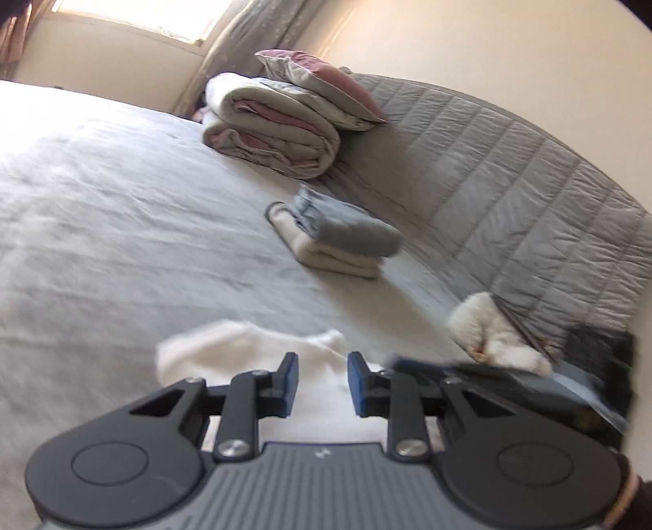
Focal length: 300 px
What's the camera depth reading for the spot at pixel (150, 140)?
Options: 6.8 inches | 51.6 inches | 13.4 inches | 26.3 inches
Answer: 26.3 inches
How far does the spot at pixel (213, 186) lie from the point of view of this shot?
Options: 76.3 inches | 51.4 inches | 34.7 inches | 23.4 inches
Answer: 23.4 inches
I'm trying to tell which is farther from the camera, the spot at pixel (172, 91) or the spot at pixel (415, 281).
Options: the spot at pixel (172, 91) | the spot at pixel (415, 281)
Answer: the spot at pixel (172, 91)
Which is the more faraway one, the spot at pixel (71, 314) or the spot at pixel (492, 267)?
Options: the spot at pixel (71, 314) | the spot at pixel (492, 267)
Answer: the spot at pixel (492, 267)
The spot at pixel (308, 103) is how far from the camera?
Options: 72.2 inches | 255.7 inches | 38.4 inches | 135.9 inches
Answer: 38.4 inches
